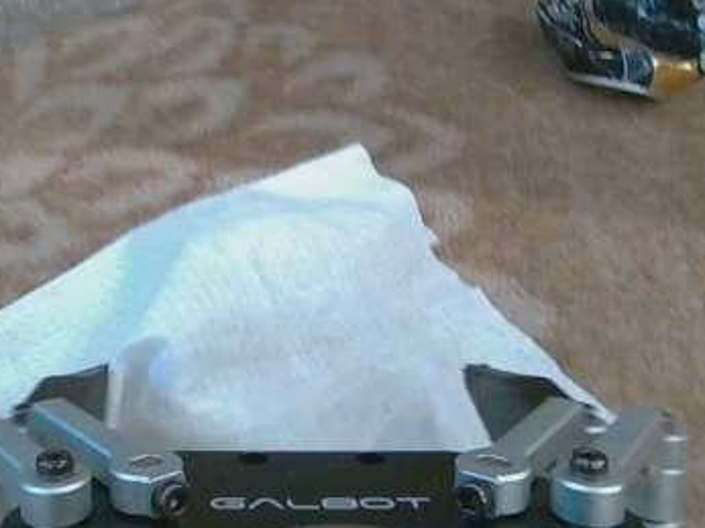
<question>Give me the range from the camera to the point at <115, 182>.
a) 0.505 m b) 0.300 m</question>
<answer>b</answer>
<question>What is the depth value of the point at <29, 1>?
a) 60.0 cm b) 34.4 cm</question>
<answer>b</answer>
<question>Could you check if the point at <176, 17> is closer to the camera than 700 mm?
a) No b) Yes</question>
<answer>b</answer>
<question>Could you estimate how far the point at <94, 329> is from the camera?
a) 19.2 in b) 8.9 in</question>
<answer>b</answer>
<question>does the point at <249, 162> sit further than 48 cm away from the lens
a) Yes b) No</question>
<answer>b</answer>
